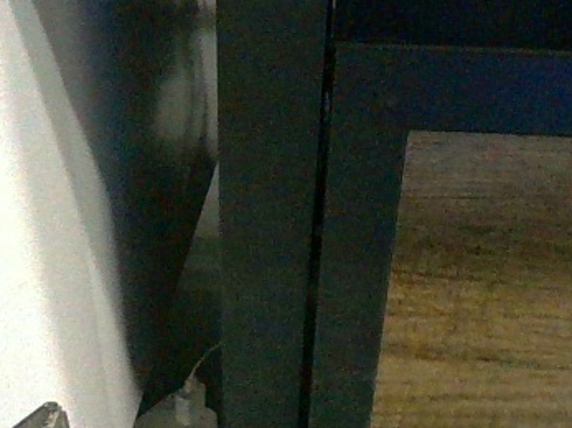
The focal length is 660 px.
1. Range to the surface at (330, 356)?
28.0 cm.
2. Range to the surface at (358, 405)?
29.2 cm.
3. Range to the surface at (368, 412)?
29.5 cm.
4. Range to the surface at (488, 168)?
25.0 cm.
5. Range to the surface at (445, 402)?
30.2 cm.
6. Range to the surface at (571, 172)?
25.0 cm.
